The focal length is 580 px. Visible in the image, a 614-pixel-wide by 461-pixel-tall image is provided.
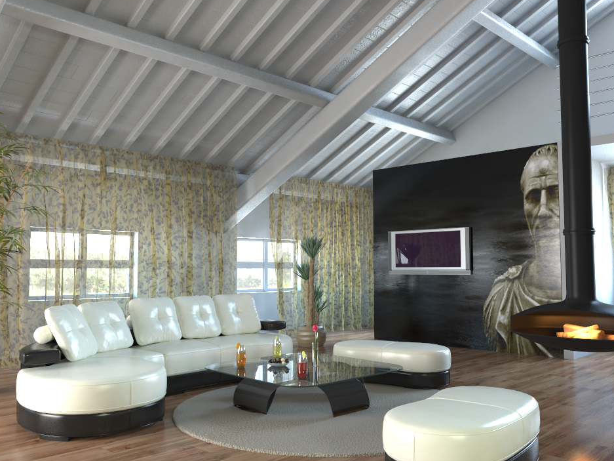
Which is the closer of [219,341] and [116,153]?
[219,341]

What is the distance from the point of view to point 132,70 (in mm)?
6308

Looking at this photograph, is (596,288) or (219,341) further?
(596,288)

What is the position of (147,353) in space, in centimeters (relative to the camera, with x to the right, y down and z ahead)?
(-130, 101, 474)

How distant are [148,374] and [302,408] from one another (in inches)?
46.8

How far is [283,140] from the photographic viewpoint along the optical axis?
8.47m

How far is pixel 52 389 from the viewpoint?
3.60 metres

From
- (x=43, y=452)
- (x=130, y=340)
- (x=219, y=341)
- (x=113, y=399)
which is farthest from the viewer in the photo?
(x=219, y=341)

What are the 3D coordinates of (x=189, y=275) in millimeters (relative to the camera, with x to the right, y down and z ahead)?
(-3221, 1241, 15959)

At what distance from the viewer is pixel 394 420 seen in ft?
9.02

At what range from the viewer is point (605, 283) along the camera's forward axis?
7.75 meters

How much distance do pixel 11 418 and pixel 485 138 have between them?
7943 mm

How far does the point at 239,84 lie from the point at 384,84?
69.6 inches

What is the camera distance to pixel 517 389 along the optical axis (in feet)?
16.8

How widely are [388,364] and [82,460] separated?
2.35 meters

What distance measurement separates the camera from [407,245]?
848 cm

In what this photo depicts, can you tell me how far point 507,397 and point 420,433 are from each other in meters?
0.78

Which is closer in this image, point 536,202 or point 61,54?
point 61,54

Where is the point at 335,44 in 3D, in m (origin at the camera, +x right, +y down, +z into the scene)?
(0.35, -2.24, 7.04)

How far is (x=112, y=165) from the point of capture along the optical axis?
12.0m

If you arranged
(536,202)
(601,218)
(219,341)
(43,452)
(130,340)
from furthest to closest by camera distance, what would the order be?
(601,218)
(536,202)
(219,341)
(130,340)
(43,452)

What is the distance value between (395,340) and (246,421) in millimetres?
4941

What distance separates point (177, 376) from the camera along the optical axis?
493cm
